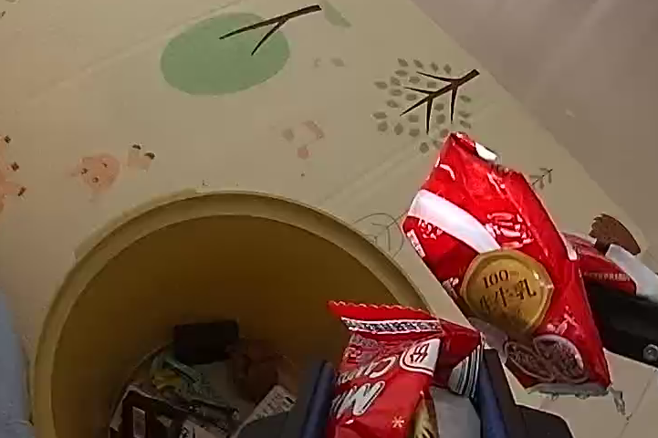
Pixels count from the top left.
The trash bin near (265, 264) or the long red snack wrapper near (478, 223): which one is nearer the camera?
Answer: The long red snack wrapper is the nearer one.
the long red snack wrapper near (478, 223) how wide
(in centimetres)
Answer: Looks like 3.1 cm.
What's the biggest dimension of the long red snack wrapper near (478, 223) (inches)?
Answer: My estimate is 2.7 in.
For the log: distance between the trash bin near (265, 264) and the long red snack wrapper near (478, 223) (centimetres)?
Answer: Just about 34.9 cm.
